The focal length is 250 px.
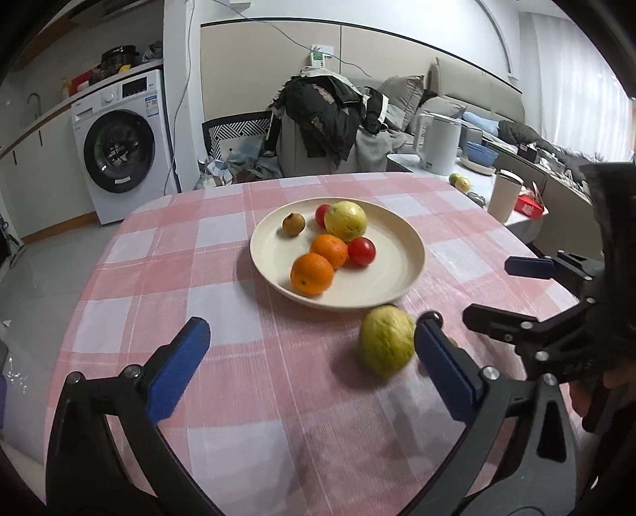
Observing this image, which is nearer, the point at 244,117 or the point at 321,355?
the point at 321,355

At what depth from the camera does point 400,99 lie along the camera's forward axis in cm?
150.9

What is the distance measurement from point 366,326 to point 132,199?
5.965 ft

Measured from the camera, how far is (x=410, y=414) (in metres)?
0.16

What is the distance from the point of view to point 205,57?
121.0 centimetres

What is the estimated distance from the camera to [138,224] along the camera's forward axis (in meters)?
0.38

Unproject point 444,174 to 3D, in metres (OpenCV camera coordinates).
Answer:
(0.597, -0.338, 0.945)

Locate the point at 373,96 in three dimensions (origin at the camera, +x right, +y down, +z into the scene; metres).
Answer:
(0.416, -1.022, 1.361)

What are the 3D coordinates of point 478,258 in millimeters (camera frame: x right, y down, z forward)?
(267, 14, 326)

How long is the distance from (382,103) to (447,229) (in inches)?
53.20

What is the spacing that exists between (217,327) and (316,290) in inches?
4.40

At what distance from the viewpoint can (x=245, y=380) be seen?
185 mm

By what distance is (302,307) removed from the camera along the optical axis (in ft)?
0.86

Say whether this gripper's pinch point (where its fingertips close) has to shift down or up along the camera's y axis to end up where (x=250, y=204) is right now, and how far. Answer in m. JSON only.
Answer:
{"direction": "up", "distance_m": 0.119}

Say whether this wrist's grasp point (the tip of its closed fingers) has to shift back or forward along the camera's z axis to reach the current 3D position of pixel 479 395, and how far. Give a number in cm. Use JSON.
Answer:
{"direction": "back", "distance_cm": 7.7}

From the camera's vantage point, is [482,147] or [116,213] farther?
[116,213]

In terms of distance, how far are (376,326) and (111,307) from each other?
1.030 feet

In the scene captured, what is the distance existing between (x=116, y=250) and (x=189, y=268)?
0.17 metres

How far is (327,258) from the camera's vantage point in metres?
0.29

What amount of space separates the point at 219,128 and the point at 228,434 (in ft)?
6.21

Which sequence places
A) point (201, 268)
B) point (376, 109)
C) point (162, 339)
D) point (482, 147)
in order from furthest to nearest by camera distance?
1. point (376, 109)
2. point (482, 147)
3. point (201, 268)
4. point (162, 339)

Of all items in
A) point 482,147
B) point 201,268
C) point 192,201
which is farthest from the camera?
point 482,147

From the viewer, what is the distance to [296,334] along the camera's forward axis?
23.3 centimetres

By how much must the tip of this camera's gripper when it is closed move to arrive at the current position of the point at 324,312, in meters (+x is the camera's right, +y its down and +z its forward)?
(0.014, 0.033, 0.124)

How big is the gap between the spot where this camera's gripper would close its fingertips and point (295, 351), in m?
0.11

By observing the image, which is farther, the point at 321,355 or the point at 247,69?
the point at 247,69

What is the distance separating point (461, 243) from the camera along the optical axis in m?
0.36
